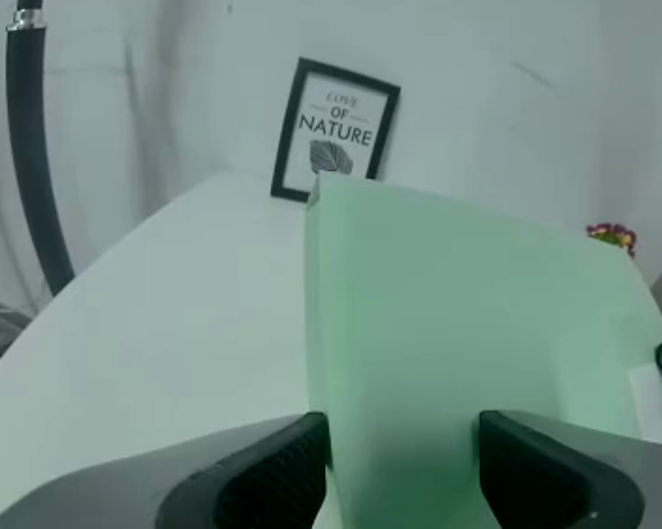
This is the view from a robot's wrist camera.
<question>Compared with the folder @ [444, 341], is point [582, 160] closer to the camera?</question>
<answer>no</answer>
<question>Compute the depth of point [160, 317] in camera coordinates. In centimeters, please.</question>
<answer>23.4cm</answer>
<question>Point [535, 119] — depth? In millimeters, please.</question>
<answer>365mm</answer>
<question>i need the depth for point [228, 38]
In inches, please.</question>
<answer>14.8in</answer>
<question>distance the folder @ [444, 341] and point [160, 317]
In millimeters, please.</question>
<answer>235mm</answer>
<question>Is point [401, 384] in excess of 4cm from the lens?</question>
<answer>yes</answer>
